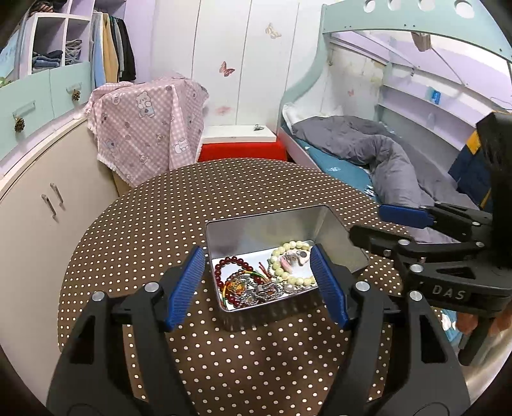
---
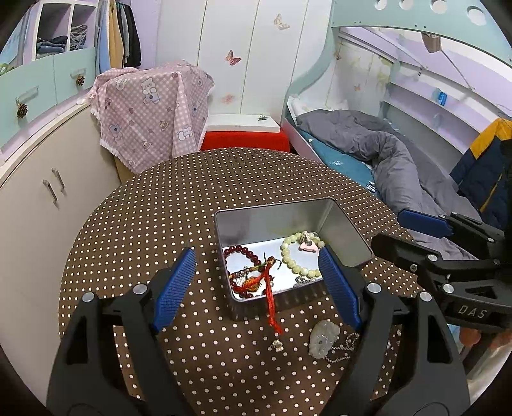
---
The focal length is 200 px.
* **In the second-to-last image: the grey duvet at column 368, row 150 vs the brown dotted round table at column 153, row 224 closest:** the brown dotted round table
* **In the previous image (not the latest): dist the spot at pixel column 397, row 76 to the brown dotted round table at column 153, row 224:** 232 centimetres
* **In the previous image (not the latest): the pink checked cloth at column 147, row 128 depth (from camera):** 79 centimetres
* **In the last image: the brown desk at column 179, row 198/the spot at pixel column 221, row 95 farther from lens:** the spot at pixel column 221, row 95
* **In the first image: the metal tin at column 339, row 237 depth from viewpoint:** 20 centimetres
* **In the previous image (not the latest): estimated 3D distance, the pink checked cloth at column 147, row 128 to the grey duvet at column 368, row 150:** 121 centimetres
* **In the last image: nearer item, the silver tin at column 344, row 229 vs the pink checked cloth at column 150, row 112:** the silver tin
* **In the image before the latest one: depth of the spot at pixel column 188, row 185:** 34 centimetres
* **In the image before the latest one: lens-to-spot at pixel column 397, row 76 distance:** 135 centimetres
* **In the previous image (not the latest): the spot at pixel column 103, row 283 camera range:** 17 centimetres
